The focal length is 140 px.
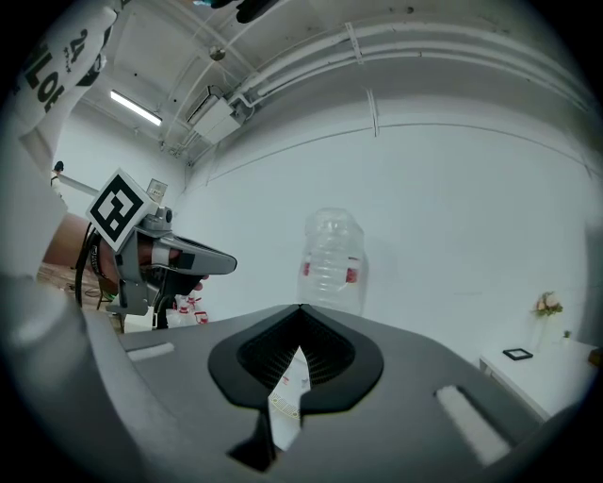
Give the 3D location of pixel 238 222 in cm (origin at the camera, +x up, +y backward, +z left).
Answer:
(14.7, -131.3, 62.4)

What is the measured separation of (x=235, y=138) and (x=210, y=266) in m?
2.937

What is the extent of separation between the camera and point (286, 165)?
1.185m

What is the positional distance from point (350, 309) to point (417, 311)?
0.345m

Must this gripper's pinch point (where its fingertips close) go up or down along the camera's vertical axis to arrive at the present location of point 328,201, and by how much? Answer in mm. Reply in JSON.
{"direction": "up", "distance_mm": 283}

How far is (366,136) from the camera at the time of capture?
0.866 metres

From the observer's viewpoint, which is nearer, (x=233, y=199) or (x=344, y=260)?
(x=344, y=260)

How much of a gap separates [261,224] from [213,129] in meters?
2.111

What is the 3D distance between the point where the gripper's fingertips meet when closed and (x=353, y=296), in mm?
509

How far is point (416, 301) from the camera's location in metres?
0.525

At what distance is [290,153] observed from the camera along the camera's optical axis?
1211mm

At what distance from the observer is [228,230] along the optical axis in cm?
137.2

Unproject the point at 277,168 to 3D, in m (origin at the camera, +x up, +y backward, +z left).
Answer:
(0.640, -1.237, 0.236)

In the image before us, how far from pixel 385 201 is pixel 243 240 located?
112.6 centimetres

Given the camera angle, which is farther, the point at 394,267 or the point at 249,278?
the point at 249,278

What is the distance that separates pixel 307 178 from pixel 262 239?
22.79 inches

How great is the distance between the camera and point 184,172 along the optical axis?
3.067 meters

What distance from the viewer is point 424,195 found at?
1.998 feet

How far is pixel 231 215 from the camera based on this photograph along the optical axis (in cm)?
141.9

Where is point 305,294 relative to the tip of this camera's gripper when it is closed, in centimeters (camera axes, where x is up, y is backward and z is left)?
(-18.2, -44.9, -1.9)

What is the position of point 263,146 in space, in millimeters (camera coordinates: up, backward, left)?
(1084, -1504, 473)

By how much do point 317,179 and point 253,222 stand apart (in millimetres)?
642

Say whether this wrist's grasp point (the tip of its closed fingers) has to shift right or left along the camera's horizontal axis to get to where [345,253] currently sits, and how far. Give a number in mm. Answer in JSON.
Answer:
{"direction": "right", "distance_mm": 170}

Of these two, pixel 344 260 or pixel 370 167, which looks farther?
pixel 370 167

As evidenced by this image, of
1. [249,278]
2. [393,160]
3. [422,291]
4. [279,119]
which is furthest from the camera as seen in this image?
[279,119]

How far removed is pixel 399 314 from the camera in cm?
54.6

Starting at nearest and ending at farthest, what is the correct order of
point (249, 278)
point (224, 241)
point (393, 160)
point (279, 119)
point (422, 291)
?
point (422, 291)
point (393, 160)
point (249, 278)
point (224, 241)
point (279, 119)
